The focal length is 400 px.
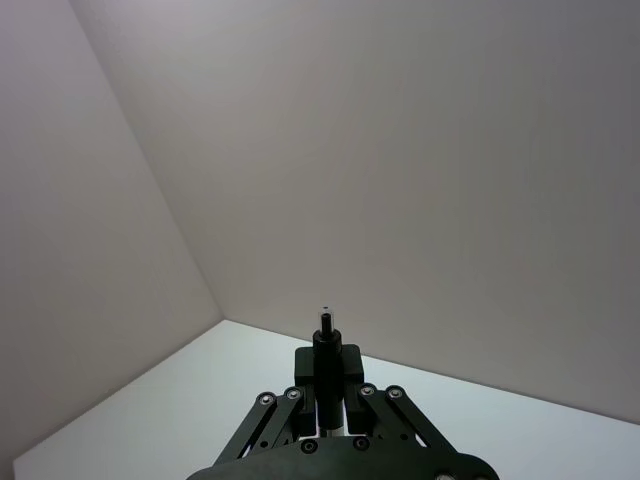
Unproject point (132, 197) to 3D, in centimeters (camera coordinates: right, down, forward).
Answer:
(-39.8, -9.3, 84.4)

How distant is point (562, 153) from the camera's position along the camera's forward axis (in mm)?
331

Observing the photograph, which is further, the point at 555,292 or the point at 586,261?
the point at 555,292

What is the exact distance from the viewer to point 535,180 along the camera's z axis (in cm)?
35.6

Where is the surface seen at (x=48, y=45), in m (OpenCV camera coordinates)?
(-0.501, -0.364, 0.727)

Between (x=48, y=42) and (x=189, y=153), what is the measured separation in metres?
0.326

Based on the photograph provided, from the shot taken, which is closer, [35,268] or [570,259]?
[570,259]

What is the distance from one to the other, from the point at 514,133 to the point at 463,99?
0.186 feet

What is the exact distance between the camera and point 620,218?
322mm

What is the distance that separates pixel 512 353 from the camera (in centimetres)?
46.0

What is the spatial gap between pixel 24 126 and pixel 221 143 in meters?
0.377

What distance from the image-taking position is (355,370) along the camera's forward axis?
0.484ft

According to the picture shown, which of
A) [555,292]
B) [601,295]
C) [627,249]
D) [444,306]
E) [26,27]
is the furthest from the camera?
[26,27]

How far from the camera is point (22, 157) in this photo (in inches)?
28.02

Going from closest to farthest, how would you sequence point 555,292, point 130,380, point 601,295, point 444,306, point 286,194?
1. point 601,295
2. point 555,292
3. point 444,306
4. point 286,194
5. point 130,380

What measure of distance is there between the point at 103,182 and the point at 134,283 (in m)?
0.224

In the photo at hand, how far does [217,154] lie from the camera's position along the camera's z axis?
0.688 m

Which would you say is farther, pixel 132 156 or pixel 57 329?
pixel 132 156

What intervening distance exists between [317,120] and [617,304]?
0.378m

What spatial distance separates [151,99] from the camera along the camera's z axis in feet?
2.484

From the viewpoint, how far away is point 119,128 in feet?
2.689

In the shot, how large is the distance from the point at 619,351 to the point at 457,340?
6.94 inches

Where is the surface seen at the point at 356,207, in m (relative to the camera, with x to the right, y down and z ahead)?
(0.052, -0.044, 0.530)
